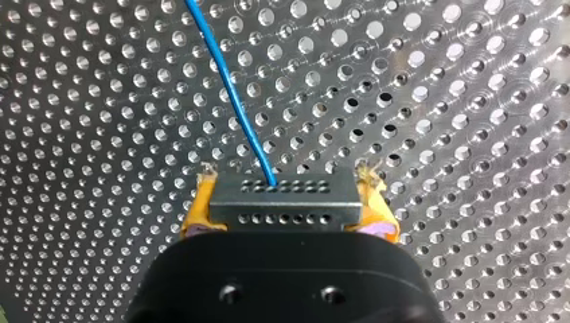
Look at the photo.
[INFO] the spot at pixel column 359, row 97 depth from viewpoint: 27.1 centimeters
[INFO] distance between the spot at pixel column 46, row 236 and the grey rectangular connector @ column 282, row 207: 38.9 centimeters
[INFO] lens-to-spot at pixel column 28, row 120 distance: 34.9 centimeters
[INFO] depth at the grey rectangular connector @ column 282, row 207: 11.1 centimeters
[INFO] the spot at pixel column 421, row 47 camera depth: 24.9 centimeters
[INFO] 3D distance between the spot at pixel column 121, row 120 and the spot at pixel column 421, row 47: 23.1 centimeters
